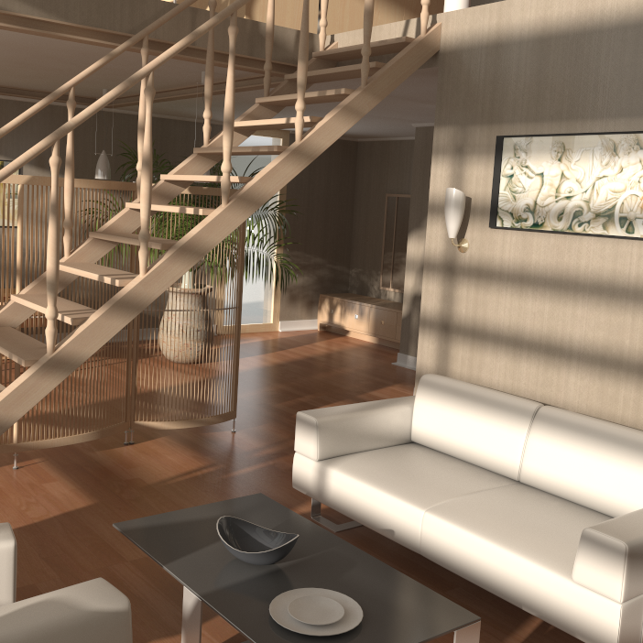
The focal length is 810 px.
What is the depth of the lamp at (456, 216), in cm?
447.5
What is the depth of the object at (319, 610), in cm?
255.2
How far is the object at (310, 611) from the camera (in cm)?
255.2
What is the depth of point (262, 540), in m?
2.85
